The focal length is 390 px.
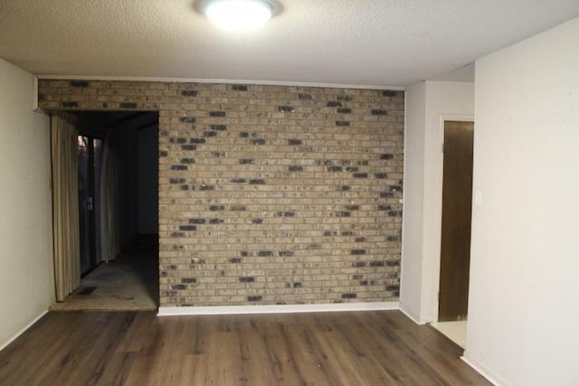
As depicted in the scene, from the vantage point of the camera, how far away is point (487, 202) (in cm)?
297

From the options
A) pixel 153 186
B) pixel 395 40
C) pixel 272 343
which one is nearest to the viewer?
pixel 395 40

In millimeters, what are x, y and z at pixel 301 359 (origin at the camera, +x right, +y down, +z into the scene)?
(98, 1333, 3160)

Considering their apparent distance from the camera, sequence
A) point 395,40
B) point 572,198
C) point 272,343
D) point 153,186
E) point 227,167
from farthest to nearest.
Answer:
point 153,186, point 227,167, point 272,343, point 395,40, point 572,198

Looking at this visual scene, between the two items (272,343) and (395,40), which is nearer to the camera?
(395,40)

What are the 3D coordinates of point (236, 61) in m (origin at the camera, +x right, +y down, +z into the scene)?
(-0.44, -1.09, 3.26)

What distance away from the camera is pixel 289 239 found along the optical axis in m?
4.19

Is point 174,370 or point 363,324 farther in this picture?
point 363,324

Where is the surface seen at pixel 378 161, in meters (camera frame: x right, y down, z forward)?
(0.97, -0.34, 4.28)

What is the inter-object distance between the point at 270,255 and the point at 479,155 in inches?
87.4

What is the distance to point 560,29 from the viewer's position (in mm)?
2322

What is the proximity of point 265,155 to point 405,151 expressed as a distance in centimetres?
152

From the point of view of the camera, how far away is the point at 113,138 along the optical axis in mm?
6664

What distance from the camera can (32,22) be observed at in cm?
241

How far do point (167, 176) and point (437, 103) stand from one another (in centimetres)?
278

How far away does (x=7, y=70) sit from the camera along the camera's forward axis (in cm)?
337

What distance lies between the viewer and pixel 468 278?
405 centimetres

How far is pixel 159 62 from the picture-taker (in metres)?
3.34

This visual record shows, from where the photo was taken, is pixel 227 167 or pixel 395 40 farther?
pixel 227 167

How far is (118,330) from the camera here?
12.1ft

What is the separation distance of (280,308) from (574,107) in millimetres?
3127

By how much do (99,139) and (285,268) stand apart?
390 centimetres

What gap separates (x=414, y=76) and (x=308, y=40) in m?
1.44
